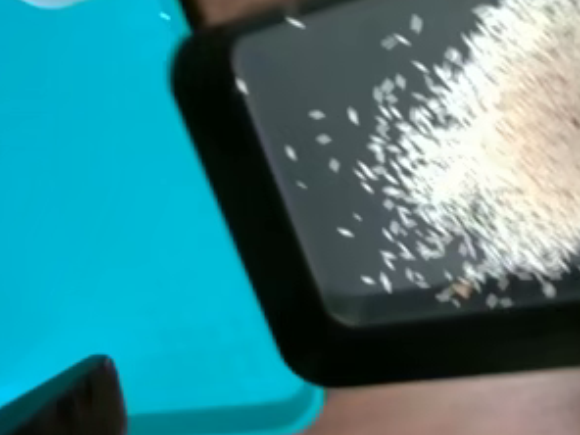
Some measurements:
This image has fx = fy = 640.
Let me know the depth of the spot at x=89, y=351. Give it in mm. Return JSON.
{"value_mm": 448}
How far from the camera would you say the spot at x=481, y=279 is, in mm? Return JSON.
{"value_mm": 314}
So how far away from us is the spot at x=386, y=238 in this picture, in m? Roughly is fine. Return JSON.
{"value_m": 0.32}
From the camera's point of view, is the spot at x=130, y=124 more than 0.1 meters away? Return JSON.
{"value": true}
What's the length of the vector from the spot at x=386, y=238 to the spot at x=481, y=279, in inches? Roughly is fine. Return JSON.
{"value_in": 2}
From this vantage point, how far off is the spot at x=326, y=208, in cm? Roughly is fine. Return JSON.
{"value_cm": 33}
